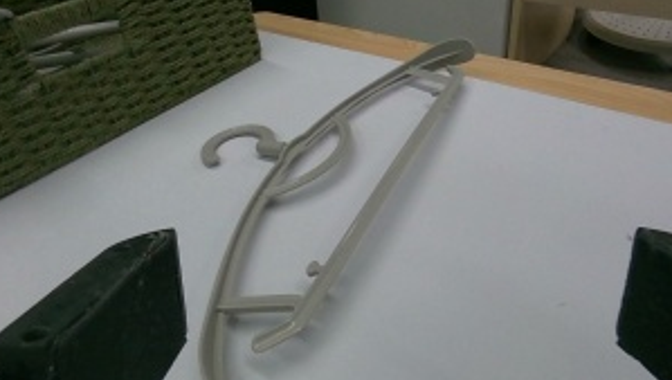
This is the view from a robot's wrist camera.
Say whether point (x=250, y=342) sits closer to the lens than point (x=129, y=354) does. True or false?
False
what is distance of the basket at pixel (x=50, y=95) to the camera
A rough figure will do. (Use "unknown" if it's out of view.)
0.41m
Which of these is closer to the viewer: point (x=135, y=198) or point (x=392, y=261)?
Point (x=392, y=261)
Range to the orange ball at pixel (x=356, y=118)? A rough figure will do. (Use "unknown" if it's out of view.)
unknown
